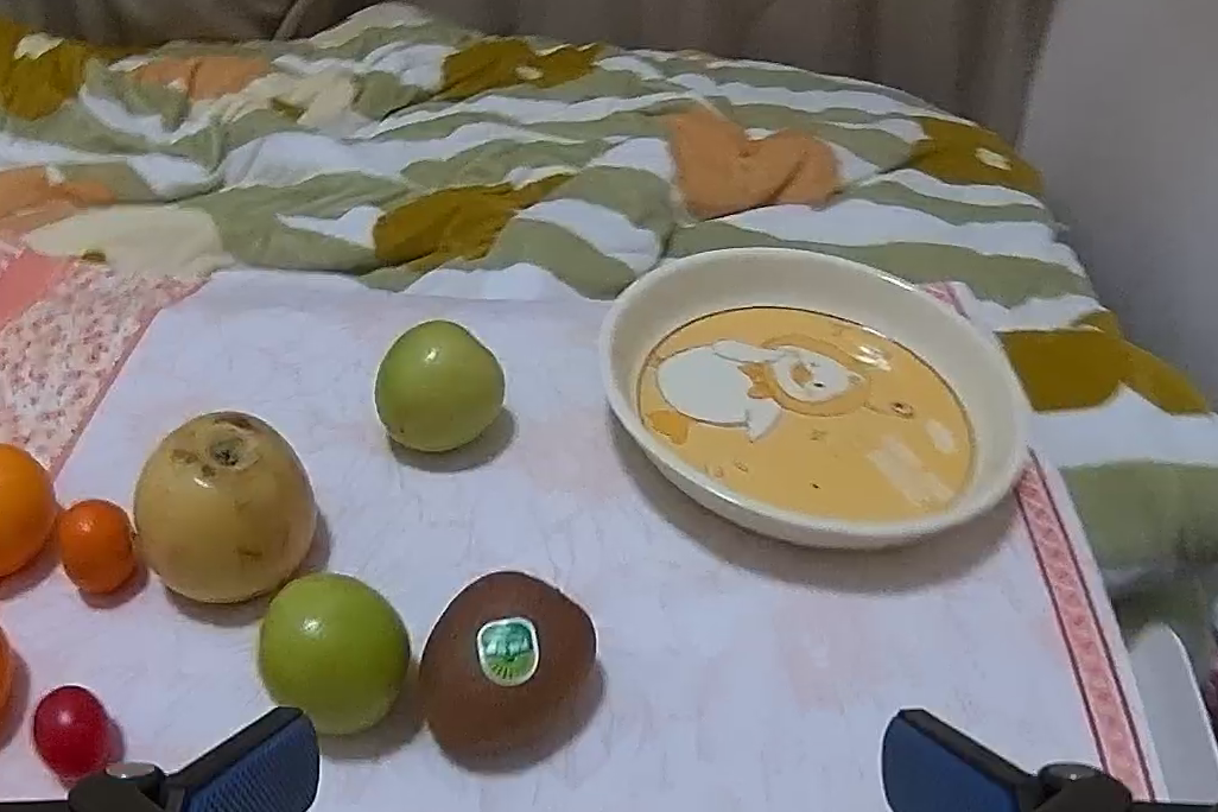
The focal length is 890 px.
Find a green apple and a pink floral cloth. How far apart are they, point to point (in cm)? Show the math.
Green apple: at (332, 652), depth ~ 26.6 cm
Pink floral cloth: at (760, 761), depth ~ 29.2 cm
Gap in the image plane ~ 14.5 cm
Depth gap = 29.2 - 26.6 = 2.6 cm
Distance = sqrt(gap in the image plane**2 + depth gap**2) = sqrt(14.5**2 + 2.6**2) = 14.7 cm
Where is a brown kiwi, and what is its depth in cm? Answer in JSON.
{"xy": [508, 666], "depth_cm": 27.1}
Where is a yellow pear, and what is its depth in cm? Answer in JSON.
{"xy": [223, 505], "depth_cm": 29.3}
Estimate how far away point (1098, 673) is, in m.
0.31
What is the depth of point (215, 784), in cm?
10.0
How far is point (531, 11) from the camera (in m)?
1.36
